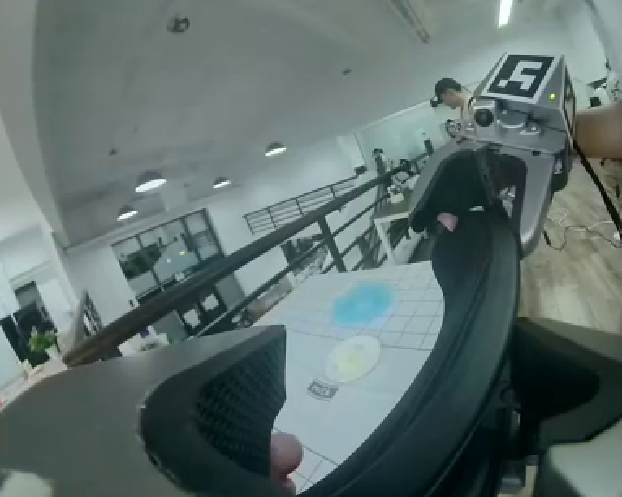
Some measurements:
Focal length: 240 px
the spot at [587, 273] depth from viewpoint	97 cm
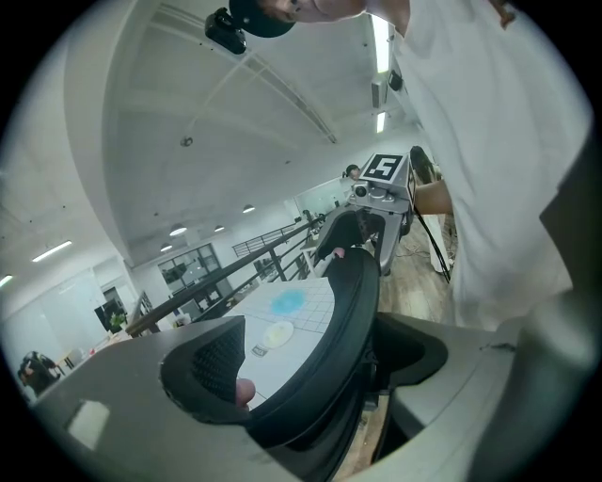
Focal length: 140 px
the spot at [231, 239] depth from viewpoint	608 cm
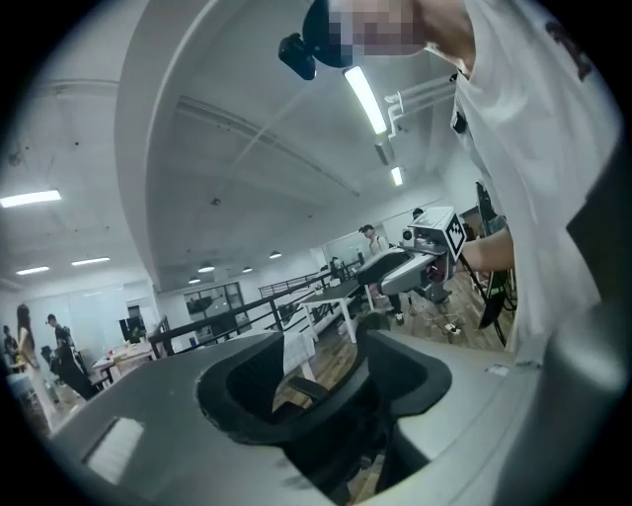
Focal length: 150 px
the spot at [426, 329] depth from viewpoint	150 cm
